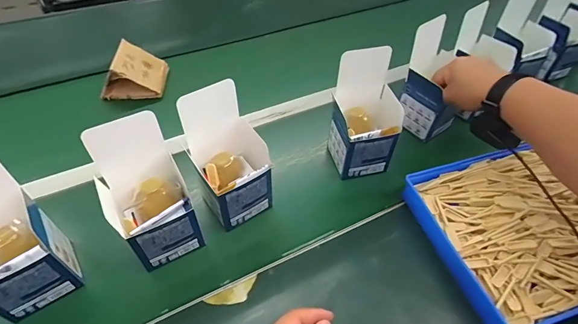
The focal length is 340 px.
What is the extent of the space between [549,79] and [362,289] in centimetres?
72.4

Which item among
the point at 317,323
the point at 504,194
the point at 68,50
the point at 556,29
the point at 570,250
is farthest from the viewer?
the point at 68,50

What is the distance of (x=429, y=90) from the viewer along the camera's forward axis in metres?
0.55

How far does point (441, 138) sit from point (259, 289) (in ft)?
1.75

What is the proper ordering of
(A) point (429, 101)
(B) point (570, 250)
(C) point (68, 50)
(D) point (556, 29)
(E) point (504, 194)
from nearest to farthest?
(B) point (570, 250) < (E) point (504, 194) < (A) point (429, 101) < (D) point (556, 29) < (C) point (68, 50)

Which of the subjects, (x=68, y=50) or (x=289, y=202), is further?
(x=68, y=50)

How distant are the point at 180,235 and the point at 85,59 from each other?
76.4 centimetres

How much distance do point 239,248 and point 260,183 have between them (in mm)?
112

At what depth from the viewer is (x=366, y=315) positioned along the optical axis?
0.42 metres

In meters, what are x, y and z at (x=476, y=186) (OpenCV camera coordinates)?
(0.282, 0.037, 0.513)

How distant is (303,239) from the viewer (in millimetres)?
526

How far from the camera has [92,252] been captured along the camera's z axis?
17.73 inches

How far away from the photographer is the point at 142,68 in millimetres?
661

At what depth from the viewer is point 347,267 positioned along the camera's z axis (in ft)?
1.50

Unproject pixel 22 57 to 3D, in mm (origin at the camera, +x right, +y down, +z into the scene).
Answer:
(-663, -261, 853)

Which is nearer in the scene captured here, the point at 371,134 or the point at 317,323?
the point at 317,323

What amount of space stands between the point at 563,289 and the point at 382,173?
0.882 ft

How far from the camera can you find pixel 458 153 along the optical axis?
0.76m

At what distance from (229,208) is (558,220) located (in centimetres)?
43.9

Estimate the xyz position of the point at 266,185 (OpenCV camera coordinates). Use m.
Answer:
(-0.031, 0.032, 0.473)

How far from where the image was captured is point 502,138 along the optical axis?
1.541 ft

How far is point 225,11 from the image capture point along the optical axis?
0.96 m

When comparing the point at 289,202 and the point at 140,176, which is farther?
the point at 289,202
